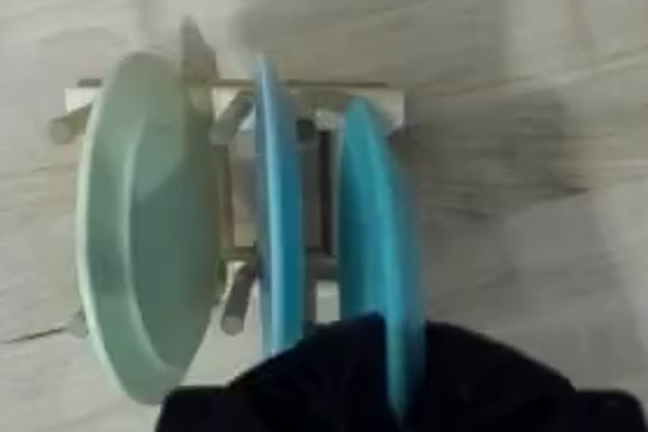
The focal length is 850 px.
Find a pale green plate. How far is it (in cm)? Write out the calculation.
Location: (147, 168)
Edges: (148, 54), (148, 400)
Size in the image = 400 - 54 = 346 px
True size ≈ 10.9 cm
Distance from the camera = focal length · true size / size in the image = 850 · 10.9 / 346 = 26.8 cm
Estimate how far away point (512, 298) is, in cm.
36.9
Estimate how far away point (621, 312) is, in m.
0.376
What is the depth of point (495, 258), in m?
0.363
